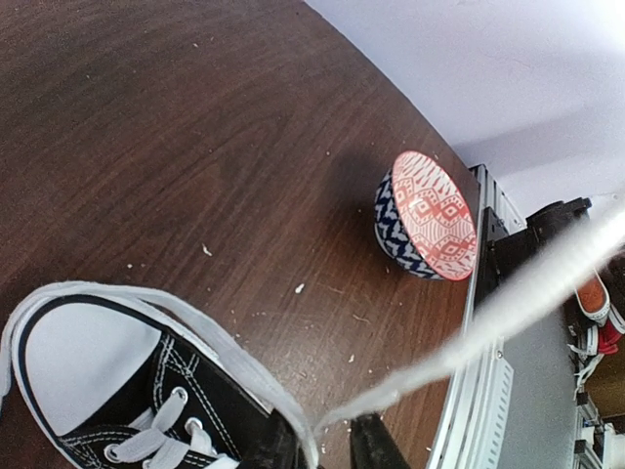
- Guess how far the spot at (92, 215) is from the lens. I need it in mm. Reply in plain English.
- Measured from the camera, the spot at (92, 215) is 157 millimeters away.
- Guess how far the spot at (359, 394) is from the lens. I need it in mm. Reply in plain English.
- Measured from the camera, the spot at (359, 394) is 222 millimeters away.
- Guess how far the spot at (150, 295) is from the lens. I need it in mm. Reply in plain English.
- Measured from the camera, the spot at (150, 295) is 162 millimeters away.
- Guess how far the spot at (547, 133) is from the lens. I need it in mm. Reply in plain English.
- Measured from the camera, the spot at (547, 133) is 449 millimeters away.
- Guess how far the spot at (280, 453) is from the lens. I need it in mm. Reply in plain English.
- Measured from the camera, the spot at (280, 453) is 68 millimeters away.
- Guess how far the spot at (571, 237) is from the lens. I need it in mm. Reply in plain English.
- Measured from the camera, the spot at (571, 237) is 296 millimeters away.
